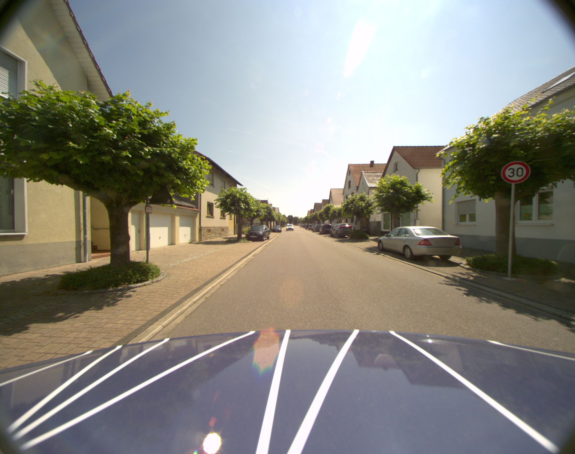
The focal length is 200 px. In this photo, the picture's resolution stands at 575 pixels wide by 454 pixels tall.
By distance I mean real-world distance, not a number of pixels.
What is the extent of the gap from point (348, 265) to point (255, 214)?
1269 cm

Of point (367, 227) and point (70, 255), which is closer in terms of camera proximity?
point (70, 255)

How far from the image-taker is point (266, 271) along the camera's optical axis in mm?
7355

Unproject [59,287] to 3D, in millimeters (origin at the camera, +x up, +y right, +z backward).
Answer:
(-1495, -5881, -5185)

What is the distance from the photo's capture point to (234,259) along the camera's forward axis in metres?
9.72

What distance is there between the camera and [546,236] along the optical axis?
8.10 meters

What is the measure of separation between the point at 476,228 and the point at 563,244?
12.2ft

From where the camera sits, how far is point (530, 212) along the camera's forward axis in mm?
8885

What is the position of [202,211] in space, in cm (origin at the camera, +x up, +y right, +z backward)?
(155, -754, -1772)

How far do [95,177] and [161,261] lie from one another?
546cm

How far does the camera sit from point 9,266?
5539 mm

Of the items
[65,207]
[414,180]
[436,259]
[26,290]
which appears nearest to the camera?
[26,290]

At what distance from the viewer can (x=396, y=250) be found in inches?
374

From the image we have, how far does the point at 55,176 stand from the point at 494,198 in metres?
12.0

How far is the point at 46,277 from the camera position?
5.94m

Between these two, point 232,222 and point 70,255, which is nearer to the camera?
point 70,255

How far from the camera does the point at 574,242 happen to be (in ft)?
23.9

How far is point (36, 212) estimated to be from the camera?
614 cm

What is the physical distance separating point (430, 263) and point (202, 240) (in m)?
16.3

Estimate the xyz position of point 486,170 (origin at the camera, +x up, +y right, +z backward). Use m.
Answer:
(1.73, 5.84, -5.98)

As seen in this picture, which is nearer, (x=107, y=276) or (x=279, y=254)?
(x=107, y=276)

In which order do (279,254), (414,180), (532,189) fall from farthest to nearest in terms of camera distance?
1. (414,180)
2. (279,254)
3. (532,189)

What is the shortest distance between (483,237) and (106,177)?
51.8 feet
